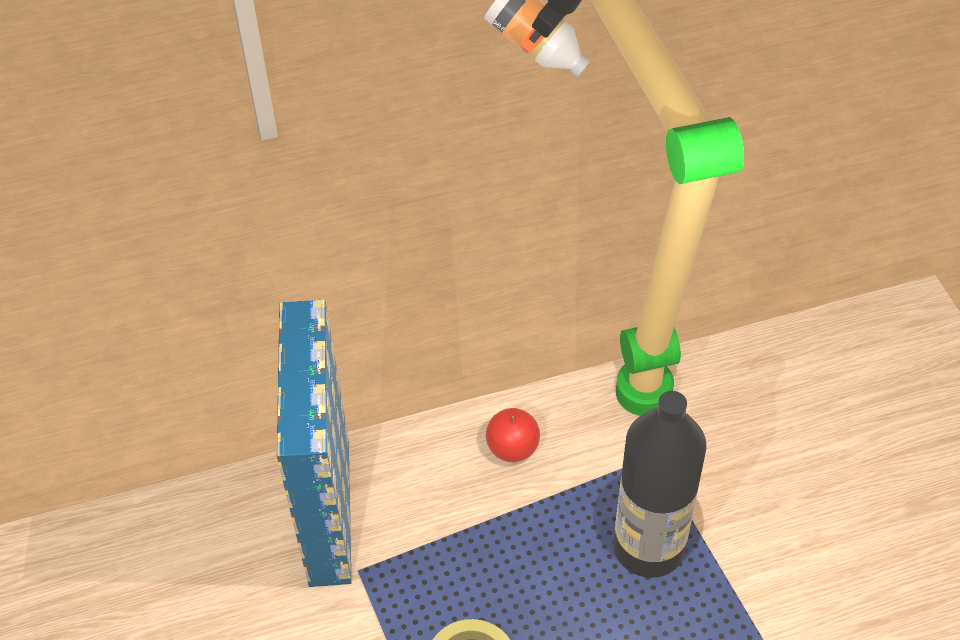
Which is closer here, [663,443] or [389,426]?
[663,443]

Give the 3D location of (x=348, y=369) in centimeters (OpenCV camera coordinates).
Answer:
(-27.6, 10.4, 294.4)

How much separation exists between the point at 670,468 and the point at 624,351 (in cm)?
30.5

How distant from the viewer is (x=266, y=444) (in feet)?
9.298

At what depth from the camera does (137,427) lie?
286.4 centimetres

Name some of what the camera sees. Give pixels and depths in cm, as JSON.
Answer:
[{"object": "box", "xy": [314, 442], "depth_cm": 146.9}]

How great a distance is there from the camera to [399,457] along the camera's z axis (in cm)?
180.6

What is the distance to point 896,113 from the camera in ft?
11.091

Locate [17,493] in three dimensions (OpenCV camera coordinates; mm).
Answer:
(-913, 343, 2773)

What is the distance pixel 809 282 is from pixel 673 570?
150.2 cm

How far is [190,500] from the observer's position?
1772 mm

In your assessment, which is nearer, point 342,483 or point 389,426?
point 342,483

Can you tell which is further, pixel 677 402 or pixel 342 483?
pixel 342 483

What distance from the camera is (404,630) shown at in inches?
65.24

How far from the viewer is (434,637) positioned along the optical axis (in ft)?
5.332

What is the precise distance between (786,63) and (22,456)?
6.653ft

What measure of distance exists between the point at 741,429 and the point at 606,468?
18.7 centimetres

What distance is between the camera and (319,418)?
1.487 meters
